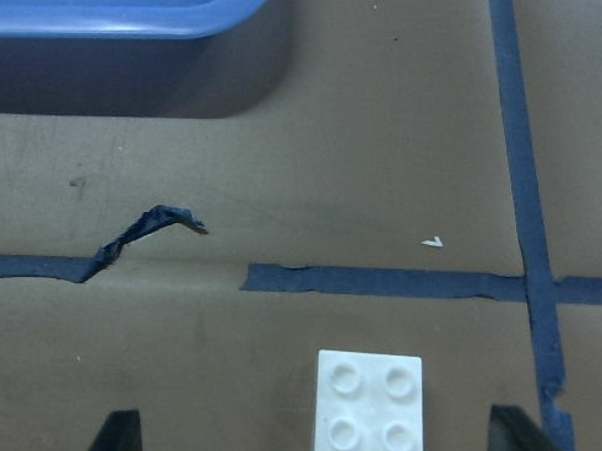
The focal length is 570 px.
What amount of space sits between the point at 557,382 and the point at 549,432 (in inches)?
0.63

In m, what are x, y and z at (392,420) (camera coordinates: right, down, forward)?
(0.027, 0.058, 0.170)

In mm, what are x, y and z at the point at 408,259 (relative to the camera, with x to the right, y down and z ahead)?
(39, 12, 206)

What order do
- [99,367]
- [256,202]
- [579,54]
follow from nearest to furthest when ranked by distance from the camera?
[99,367], [256,202], [579,54]

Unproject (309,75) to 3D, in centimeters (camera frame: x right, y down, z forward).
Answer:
(0.3, -6.2, 23.2)

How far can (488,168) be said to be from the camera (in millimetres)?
219

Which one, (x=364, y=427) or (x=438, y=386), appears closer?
(x=364, y=427)

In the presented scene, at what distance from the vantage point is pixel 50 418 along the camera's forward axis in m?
0.185

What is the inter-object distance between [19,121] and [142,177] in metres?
0.057

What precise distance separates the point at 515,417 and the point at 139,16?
0.175 meters

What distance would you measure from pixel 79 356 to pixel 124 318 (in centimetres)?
1.9

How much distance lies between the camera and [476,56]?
0.237 meters

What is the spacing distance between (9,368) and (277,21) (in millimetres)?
170

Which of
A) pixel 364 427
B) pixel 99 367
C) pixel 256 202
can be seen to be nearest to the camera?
pixel 364 427

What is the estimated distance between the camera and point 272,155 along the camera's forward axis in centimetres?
21.9

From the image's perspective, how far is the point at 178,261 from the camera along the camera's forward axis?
0.204 meters

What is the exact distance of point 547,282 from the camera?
205mm

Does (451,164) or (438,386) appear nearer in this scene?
(438,386)

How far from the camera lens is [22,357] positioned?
0.626ft

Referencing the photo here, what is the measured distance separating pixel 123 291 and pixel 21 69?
10.7cm

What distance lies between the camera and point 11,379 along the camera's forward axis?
188mm

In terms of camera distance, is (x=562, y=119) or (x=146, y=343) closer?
(x=146, y=343)

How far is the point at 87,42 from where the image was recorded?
23.4 centimetres
